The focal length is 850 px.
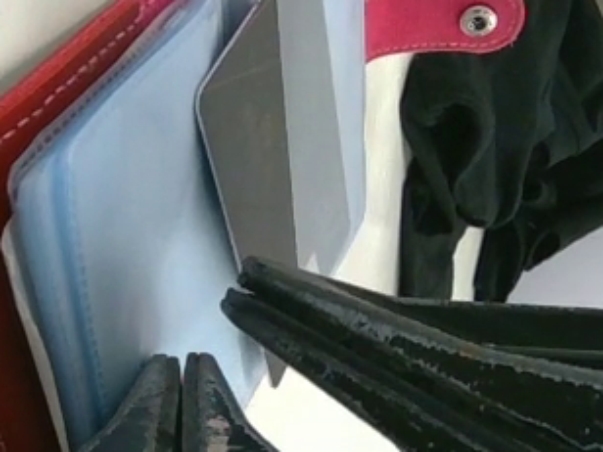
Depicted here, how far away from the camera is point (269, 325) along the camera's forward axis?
136 mm

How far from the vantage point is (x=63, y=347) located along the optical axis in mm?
109

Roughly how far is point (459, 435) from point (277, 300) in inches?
1.40

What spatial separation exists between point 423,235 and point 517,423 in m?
0.231

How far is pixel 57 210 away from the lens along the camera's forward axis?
10.1 centimetres

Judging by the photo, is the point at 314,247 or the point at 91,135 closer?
the point at 91,135

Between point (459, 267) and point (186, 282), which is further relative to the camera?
point (459, 267)

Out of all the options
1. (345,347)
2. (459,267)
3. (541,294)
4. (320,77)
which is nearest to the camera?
(345,347)

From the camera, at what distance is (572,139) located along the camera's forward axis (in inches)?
19.18

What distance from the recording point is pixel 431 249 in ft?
1.172

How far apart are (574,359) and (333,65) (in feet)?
0.285

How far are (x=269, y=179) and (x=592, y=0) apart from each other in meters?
0.328

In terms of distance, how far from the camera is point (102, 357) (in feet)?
0.389

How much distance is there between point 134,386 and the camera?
12.5cm

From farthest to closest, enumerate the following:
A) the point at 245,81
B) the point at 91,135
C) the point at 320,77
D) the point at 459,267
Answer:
the point at 459,267
the point at 320,77
the point at 245,81
the point at 91,135

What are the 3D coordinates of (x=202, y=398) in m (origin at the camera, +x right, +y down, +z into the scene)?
(-0.014, 0.024, 0.116)

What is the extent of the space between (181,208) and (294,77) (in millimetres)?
50

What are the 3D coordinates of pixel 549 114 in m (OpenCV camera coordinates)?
(0.113, -0.051, 0.413)

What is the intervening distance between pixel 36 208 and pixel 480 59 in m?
0.266

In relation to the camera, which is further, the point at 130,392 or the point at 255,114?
the point at 255,114

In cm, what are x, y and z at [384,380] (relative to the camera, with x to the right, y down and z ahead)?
(1.2, 2.3, 12.7)

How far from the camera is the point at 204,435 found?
101 millimetres

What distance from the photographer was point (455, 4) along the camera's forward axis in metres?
0.232
